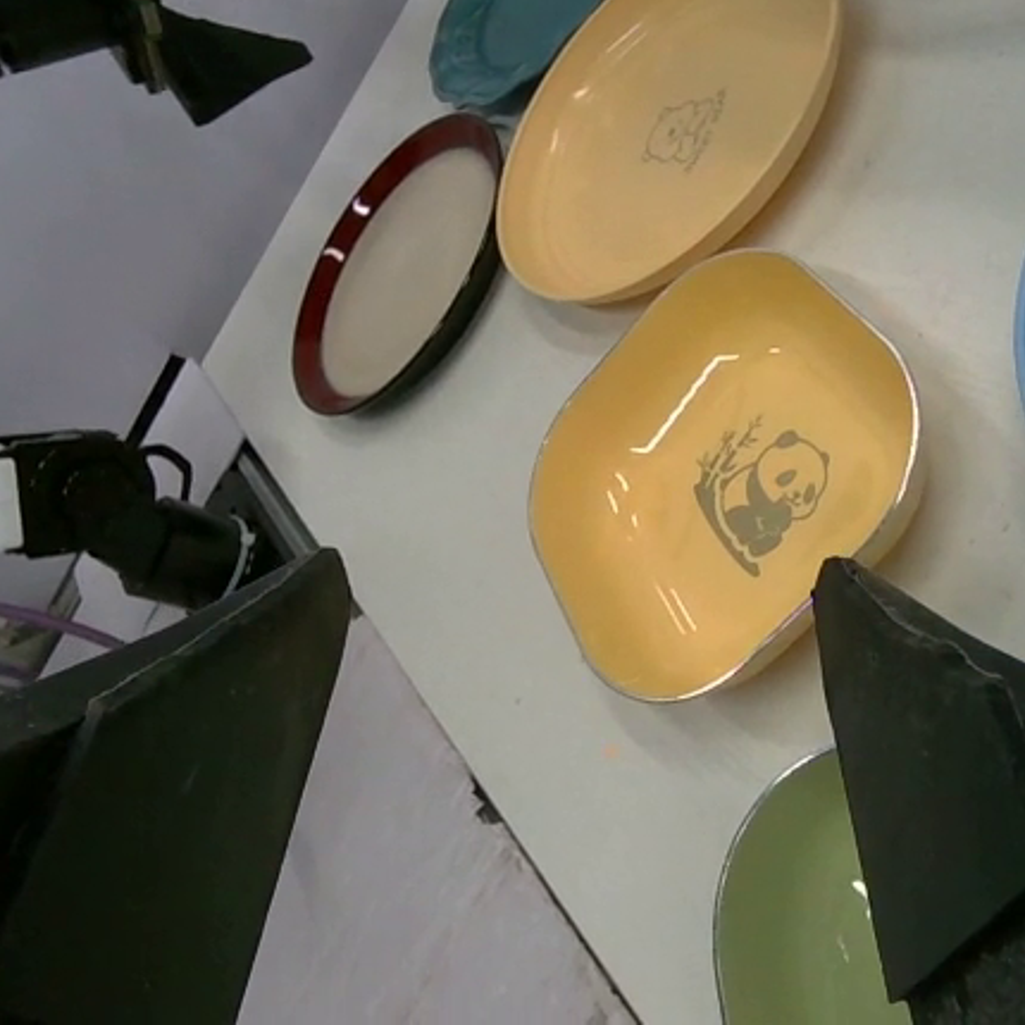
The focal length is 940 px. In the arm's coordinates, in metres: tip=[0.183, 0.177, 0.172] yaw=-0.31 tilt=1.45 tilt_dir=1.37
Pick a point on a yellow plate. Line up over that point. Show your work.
Yellow plate: pixel (675, 113)
Going straight down, the gripper lands at: (985, 745)
Gap right in the picture ≈ -0.087 m
Gap up in the picture ≈ 0.307 m
Picture right, in the arm's axes = (cos(yaw), sin(yaw)) = (cos(-0.31), sin(-0.31)) = (0.952, -0.305)
Picture up, in the arm's axes = (-sin(yaw), cos(yaw)) = (0.305, 0.952)
Move = gap right × picture right + gap up × picture up = -0.087 × (0.952, -0.305) + 0.307 × (0.305, 0.952) = (0.011, 0.319) m
New position = tip + move = (0.183, 0.177) + (0.011, 0.319) = (0.194, 0.496) m
Length of the move = √(0.011² + 0.319²) = 0.319 m
Already lined up (within 0.02 m)? 0.319 ≥ 0.02, so no
